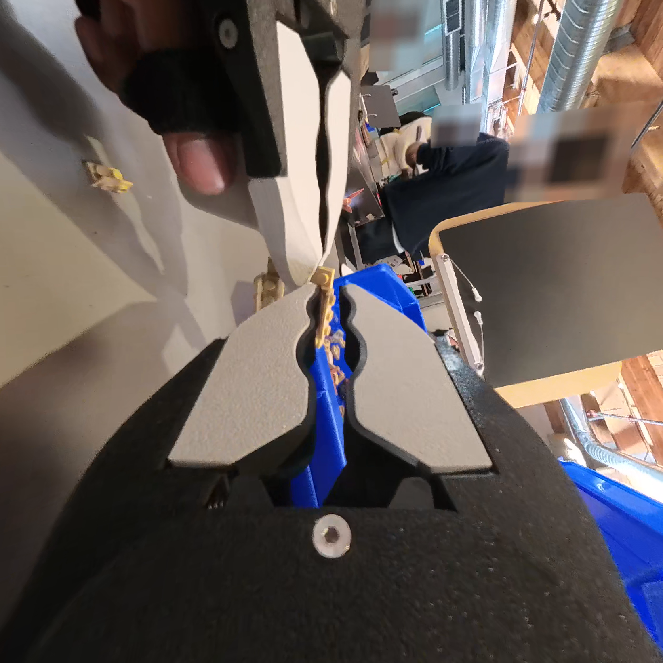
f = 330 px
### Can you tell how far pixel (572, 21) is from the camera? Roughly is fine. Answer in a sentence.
Pixel (572, 21) has a depth from the camera of 8 feet.

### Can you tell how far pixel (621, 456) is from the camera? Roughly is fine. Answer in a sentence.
Pixel (621, 456) has a depth from the camera of 15 feet.

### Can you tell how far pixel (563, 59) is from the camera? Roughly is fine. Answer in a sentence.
Pixel (563, 59) has a depth from the camera of 9 feet.

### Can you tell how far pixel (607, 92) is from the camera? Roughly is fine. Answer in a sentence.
Pixel (607, 92) has a depth from the camera of 10 feet.

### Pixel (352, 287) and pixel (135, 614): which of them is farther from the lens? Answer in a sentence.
Between pixel (352, 287) and pixel (135, 614), the object deeper in the scene is pixel (352, 287).

